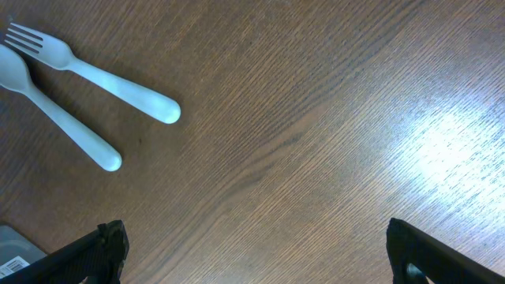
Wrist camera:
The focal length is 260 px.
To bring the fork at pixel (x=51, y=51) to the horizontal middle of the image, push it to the right.
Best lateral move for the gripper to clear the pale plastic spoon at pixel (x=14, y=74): right.
